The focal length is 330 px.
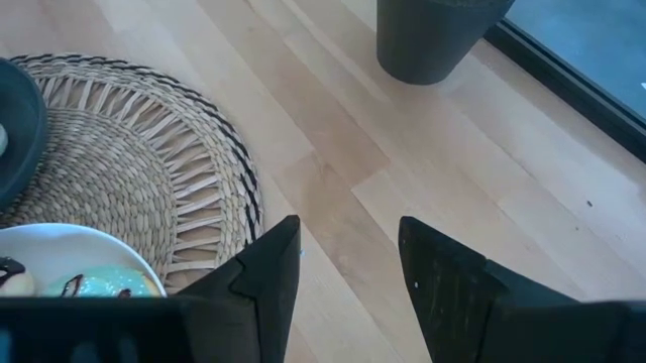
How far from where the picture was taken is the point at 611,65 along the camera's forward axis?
33.9 cm

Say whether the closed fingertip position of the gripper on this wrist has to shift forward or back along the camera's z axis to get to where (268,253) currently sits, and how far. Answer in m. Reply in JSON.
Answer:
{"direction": "back", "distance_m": 0.033}

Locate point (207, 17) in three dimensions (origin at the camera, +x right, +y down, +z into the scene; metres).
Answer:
(-0.126, -0.178, 0.355)

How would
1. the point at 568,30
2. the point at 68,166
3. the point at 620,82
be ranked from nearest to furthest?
the point at 68,166 → the point at 620,82 → the point at 568,30

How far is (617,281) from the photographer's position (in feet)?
0.804

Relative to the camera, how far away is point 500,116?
312 millimetres

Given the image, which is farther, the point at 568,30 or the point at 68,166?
the point at 568,30

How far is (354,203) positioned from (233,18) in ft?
0.817

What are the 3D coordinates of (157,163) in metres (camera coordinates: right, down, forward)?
(-0.134, -0.013, 0.266)

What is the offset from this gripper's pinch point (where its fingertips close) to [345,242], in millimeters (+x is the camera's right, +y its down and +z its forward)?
(7, 29, 140)

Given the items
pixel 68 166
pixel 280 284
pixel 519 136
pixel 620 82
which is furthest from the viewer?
pixel 620 82

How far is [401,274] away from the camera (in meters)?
0.240

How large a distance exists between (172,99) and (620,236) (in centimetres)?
39.8

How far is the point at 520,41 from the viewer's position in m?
0.338

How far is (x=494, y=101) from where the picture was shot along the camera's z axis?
32.1cm

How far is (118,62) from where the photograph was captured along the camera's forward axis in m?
0.315

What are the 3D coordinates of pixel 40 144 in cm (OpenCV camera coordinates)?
(-21.0, -2.6, 24.1)

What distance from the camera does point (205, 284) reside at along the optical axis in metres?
0.062

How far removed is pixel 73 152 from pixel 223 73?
0.146 m

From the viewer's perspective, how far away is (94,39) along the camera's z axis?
332 millimetres

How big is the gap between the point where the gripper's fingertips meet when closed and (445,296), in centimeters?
3.9

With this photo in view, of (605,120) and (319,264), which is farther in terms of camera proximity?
(605,120)

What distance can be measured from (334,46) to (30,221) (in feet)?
0.997

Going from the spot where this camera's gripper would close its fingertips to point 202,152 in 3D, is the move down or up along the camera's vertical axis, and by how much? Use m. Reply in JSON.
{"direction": "up", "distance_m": 0.041}

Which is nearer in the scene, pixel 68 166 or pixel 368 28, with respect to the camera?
pixel 68 166

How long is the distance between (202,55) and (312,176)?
0.578 ft

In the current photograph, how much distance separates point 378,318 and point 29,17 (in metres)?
0.451
